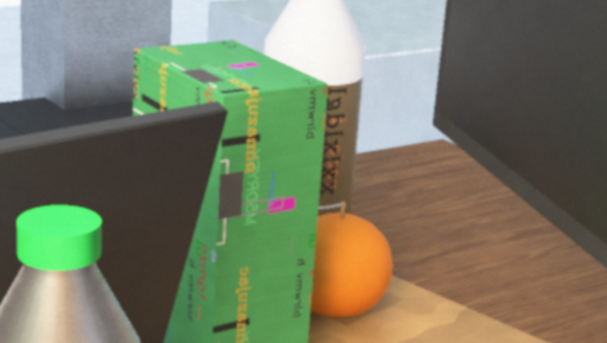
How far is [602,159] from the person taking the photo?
0.57 m

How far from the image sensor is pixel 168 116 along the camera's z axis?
0.51 metres

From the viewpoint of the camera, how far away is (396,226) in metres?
0.92

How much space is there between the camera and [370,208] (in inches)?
37.29

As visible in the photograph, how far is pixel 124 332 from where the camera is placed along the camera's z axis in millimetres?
458

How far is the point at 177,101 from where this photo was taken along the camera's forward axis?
64.2cm
